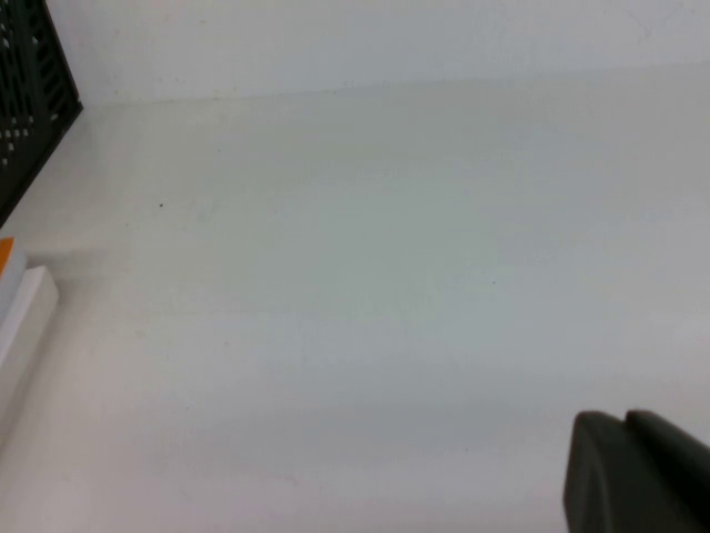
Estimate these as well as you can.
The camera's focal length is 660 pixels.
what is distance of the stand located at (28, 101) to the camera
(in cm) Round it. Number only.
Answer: 51
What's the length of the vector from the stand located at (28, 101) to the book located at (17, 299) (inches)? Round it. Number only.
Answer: 9
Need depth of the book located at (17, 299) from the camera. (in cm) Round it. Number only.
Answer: 33
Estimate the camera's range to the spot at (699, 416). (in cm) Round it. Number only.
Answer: 29
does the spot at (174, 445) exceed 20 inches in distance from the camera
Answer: No
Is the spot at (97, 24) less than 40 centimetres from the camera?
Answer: No
